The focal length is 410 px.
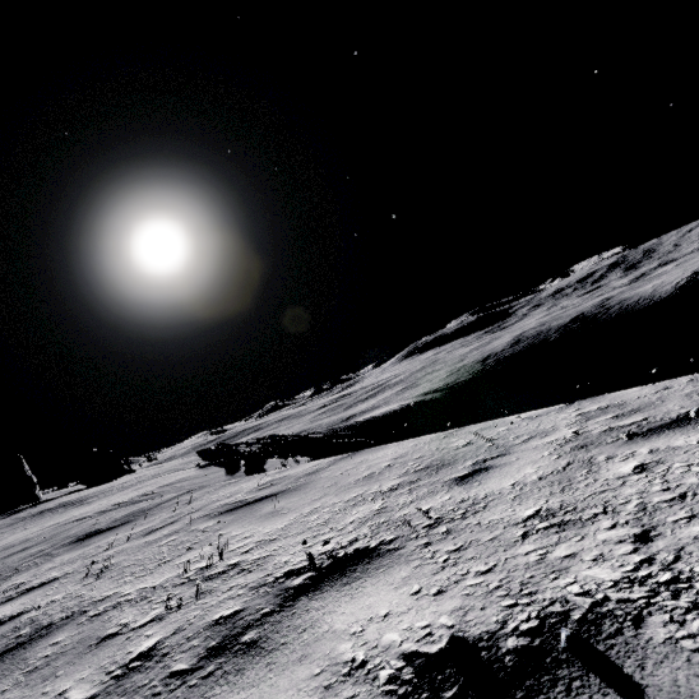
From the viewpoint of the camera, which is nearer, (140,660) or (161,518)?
(140,660)

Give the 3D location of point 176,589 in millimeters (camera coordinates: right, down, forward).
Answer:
(-1033, 1441, 2410)

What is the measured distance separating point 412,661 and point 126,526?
274 inches

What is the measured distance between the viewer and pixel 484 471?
9.43 ft

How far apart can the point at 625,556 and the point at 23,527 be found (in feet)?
88.3

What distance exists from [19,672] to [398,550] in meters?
2.02

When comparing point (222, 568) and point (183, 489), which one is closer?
point (222, 568)

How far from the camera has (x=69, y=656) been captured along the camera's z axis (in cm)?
198

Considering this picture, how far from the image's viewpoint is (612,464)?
6.92ft

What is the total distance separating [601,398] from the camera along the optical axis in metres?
4.11

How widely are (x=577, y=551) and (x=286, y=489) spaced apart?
3.92m

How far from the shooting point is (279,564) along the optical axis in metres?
2.25

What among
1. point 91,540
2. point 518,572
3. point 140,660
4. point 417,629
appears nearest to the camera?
point 417,629

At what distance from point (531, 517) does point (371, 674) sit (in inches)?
38.6

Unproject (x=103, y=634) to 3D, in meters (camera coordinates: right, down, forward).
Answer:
(-1.28, 1.49, 2.09)

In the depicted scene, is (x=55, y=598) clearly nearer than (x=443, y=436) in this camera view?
Yes

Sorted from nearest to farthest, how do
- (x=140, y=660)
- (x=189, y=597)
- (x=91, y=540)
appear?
(x=140, y=660) → (x=189, y=597) → (x=91, y=540)

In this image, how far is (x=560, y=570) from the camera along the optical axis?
1271mm

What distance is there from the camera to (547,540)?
59.2 inches

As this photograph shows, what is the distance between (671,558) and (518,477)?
1.29 m

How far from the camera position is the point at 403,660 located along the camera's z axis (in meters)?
1.11

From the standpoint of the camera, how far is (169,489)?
14.1 m

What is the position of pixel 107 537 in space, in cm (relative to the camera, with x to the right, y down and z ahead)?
(-371, 291, 613)
